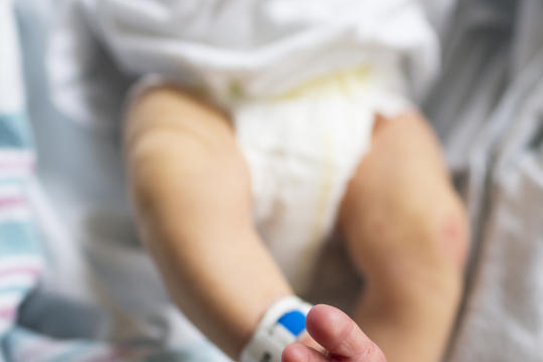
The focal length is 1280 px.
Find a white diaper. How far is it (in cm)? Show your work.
Position in the image: (308, 160)
Edges: (272, 255), (341, 73)
Size in pixels = sqrt((341 - 272)^2 + (255 - 73)^2) = 195 px
True size ≈ 9.4 cm
Depth = focal length * true size / size in pixels = 1280 * 9.4 / 195 = 61.7 cm
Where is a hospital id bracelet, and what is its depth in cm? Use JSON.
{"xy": [274, 339], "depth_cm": 49.6}
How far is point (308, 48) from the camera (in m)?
0.614
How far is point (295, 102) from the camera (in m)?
0.630
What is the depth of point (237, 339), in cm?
51.4
